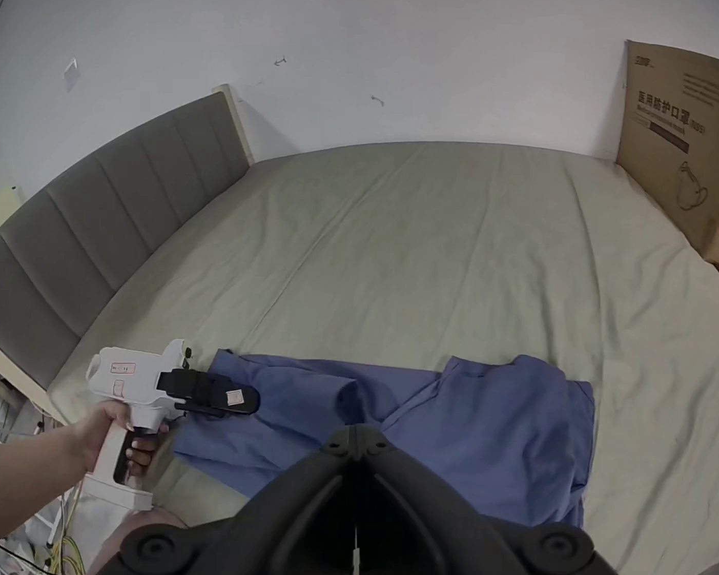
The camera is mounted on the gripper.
ok so the point at (367, 339) and the point at (334, 164), which one is further away from the camera in this shot

The point at (334, 164).

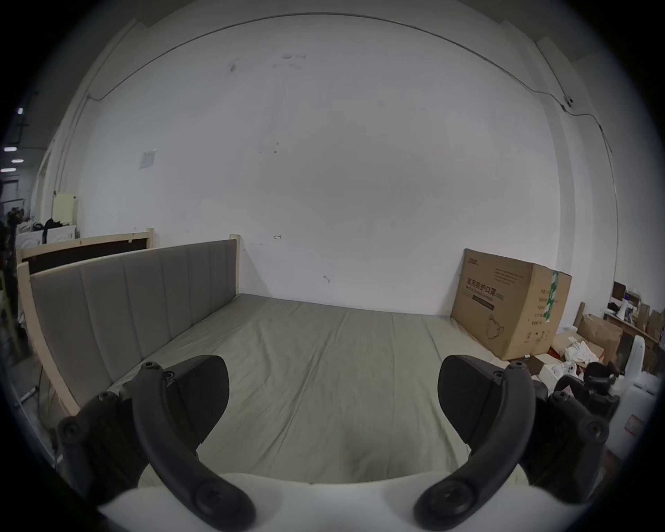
ok so the point at (304, 404) and the point at (444, 297), which one is further away from the camera in this shot

The point at (444, 297).

